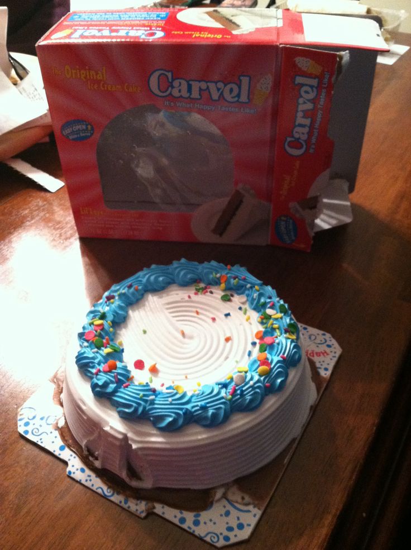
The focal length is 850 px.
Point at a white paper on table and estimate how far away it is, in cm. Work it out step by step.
Location: (35, 174)
Edges: (4, 160), (60, 187)
Apparent size = sqrt((60 - 4)**2 + (187 - 160)**2) = 62 px
Physical size ~ 7.5 cm
Distance = focal length * physical size / apparent size = 850 * 7.5 / 62 = 102.8 cm
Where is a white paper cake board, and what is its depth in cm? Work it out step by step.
Location: (199, 525)
Edges: (20, 433), (292, 451)
Apparent size = sqrt((292 - 20)**2 + (451 - 433)**2) = 273 px
Physical size ~ 22.1 cm
Distance = focal length * physical size / apparent size = 850 * 22.1 / 273 = 68.8 cm
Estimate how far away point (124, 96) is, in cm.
79.6
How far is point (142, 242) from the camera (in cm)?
90.8
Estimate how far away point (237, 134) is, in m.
0.81
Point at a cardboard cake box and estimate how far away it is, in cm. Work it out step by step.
Location: (207, 122)
Edges: (51, 113), (363, 130)
Apparent size = sqrt((363 - 51)**2 + (130 - 113)**2) = 312 px
Physical size ~ 29.9 cm
Distance = focal length * physical size / apparent size = 850 * 29.9 / 312 = 81.5 cm
